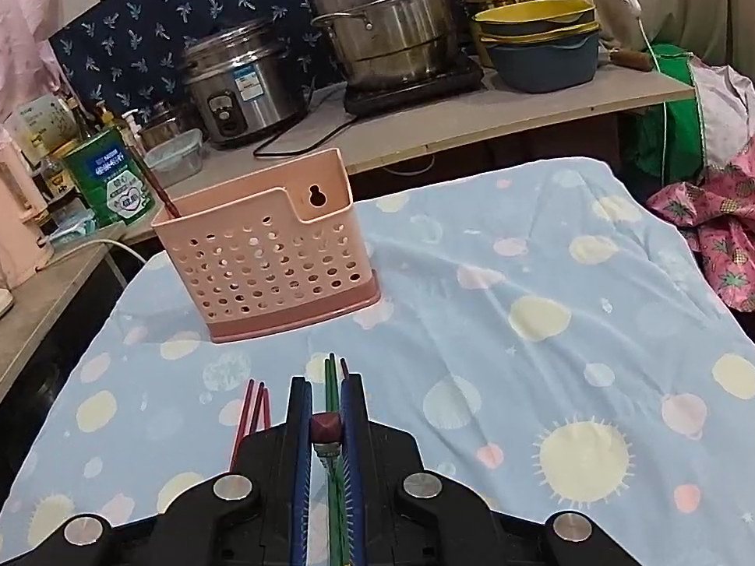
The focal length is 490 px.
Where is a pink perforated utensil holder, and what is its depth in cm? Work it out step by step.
Pixel: (266, 251)
Endpoints: (182, 278), (357, 224)
Apparent size = sqrt((357 - 182)**2 + (278 - 224)**2) = 183 px
Actual size ~ 17.8 cm
Distance from the camera = focal length * actual size / apparent size = 490 * 17.8 / 183 = 47.7 cm
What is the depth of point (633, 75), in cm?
71.0
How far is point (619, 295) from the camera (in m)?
0.359
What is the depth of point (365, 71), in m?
0.886
